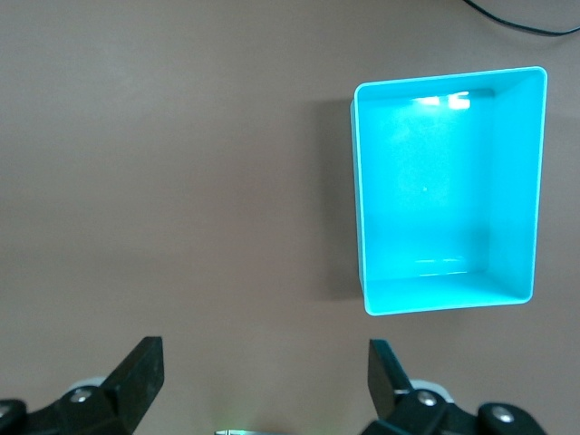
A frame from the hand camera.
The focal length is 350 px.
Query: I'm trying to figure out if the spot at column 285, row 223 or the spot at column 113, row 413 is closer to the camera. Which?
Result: the spot at column 113, row 413
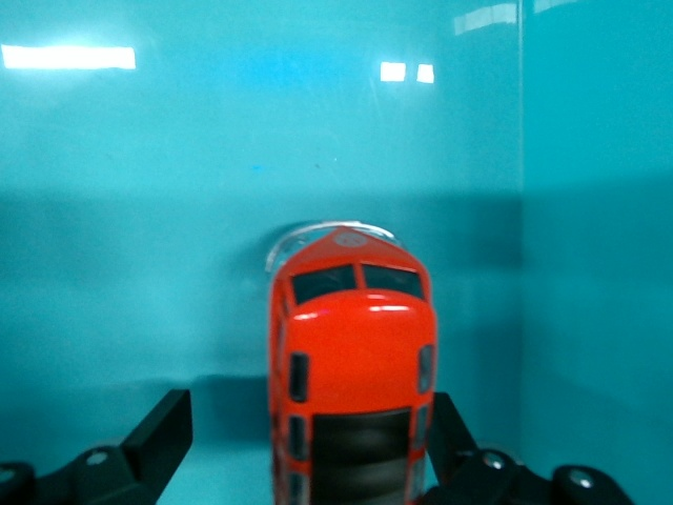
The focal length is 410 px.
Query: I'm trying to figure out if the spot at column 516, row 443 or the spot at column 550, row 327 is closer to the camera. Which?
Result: the spot at column 550, row 327
